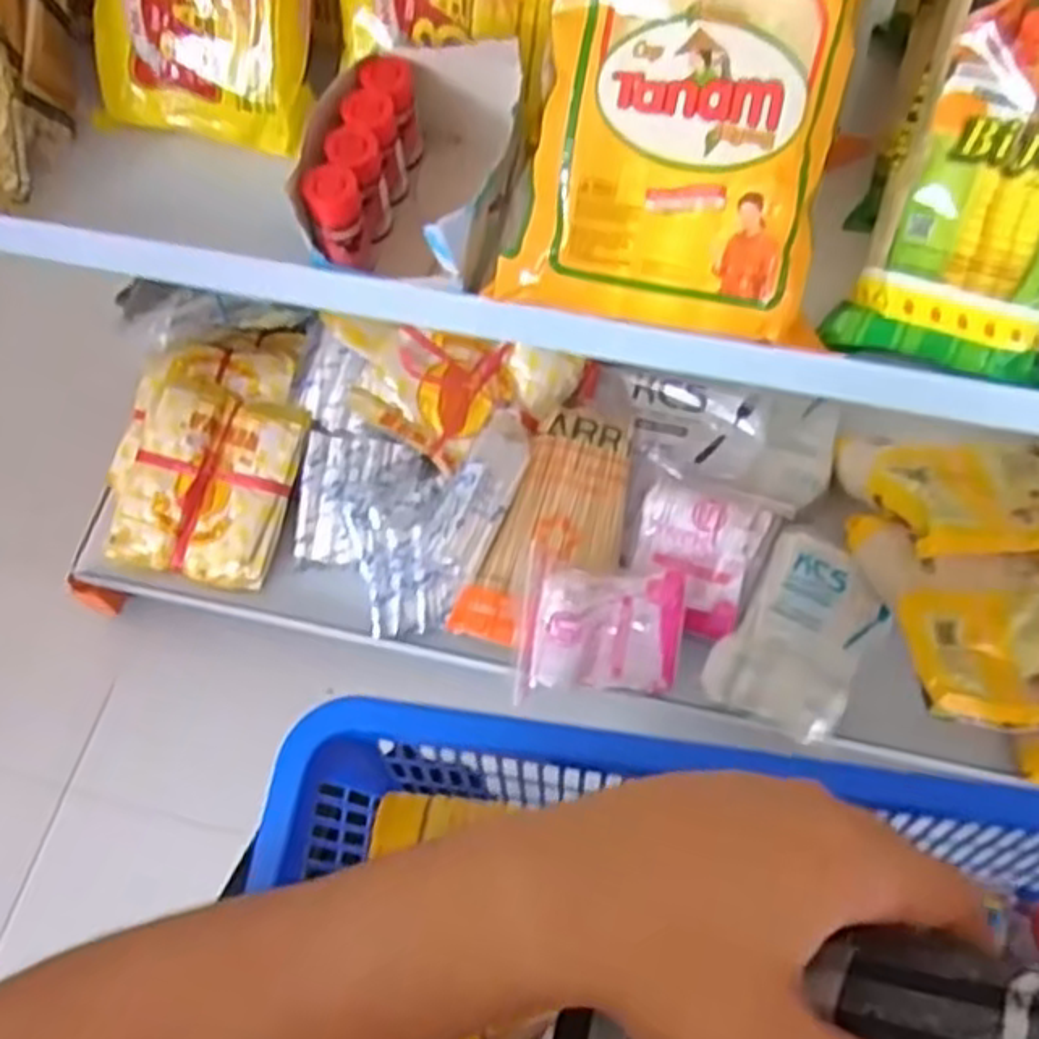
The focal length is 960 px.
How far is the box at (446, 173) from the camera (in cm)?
45.9
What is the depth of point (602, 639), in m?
0.759
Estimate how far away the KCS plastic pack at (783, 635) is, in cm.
77.7
